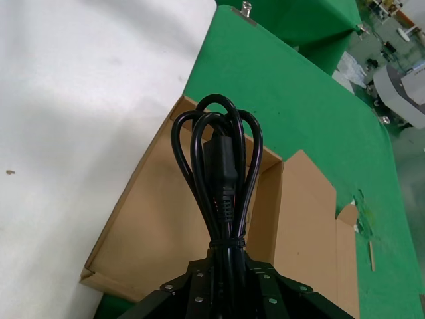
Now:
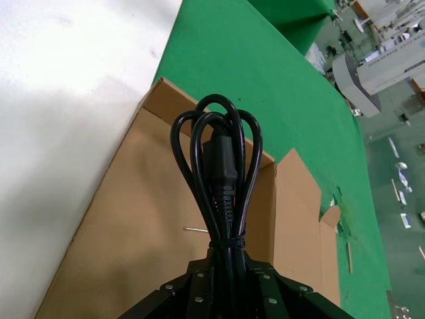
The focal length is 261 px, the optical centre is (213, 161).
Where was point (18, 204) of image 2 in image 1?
[85, 184]
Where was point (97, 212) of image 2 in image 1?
[136, 194]
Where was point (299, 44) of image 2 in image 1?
[327, 60]
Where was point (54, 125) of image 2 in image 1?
[108, 133]
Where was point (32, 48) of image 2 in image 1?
[95, 82]
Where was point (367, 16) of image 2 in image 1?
[413, 24]
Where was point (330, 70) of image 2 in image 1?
[371, 82]
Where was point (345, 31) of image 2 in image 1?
[387, 42]
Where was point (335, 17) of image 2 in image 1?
[361, 31]
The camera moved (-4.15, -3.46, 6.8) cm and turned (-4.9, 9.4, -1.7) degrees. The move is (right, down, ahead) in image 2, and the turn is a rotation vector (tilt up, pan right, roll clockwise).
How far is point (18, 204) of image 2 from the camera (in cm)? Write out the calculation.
In image 1: (85, 184)
Lens distortion: small
With the camera's turn undone = (85, 184) rotated by (4.9, -9.4, 1.7) degrees = (27, 158)
Parallax in y = 158 - 204 = -46 px
Pixels from centre = 158 - 161 = -3 px
Depth = (focal length · move down - pixels from centre · move ahead) / parallax = (261 · (-3.46) - (-3) · 6.8) / (-46) = (-903.06 - (-20.4)) / (-46) = -882.66 / (-46) = 19.2 cm
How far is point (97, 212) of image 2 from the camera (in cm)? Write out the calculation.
In image 1: (136, 194)
Lens distortion: small
With the camera's turn undone = (136, 194) rotated by (4.9, -9.4, 1.7) degrees = (87, 170)
Parallax in y = 170 - 212 = -42 px
Pixels from centre = 170 - 161 = 9 px
Depth = (focal length · move down - pixels from centre · move ahead) / parallax = (261 · (-3.46) - 9 · 6.8) / (-42) = (-903.06 - 61.2) / (-42) = -964.26 / (-42) = 23.0 cm
